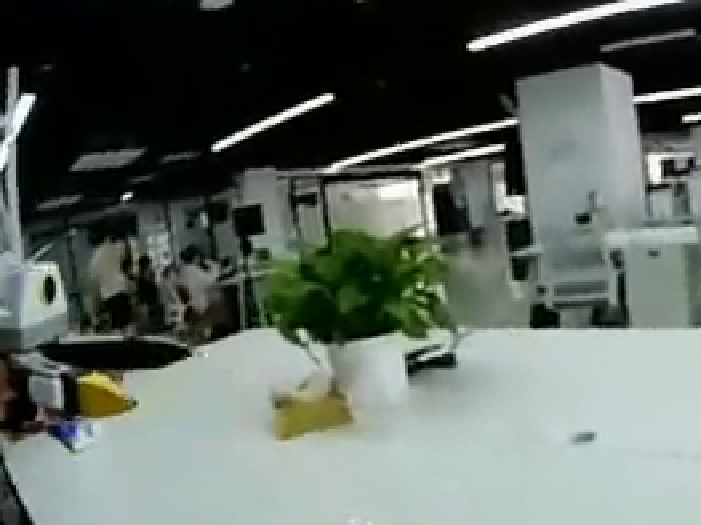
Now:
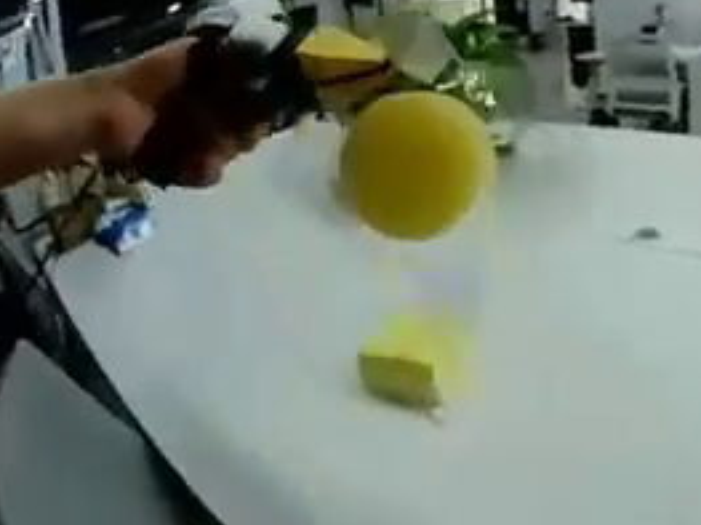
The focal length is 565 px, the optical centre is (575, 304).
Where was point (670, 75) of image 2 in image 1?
[606, 263]
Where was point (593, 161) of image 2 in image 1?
[534, 366]
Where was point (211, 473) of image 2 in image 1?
out of view
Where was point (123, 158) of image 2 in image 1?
moved
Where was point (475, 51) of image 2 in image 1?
[412, 264]
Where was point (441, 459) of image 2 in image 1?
out of view
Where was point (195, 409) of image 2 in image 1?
out of view
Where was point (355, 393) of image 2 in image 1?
out of view
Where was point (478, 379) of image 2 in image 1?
out of view
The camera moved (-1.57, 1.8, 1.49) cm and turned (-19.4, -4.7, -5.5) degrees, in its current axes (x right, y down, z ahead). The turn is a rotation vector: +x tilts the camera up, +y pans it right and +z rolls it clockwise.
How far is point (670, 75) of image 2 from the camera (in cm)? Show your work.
In image 1: (606, 263)
Lens distortion: too large to triangulate
Estimated depth ≈ 321.0 cm
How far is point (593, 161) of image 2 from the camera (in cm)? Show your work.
In image 1: (534, 366)
Lens distortion: small
Corrected for the turn = (534, 366) rotated by (19.4, 4.7, 5.5) degrees = (584, 170)
Parallax in x = 584 − 593 = -9 px, too small to triangulate
Estimated depth ≈ 106.5 cm
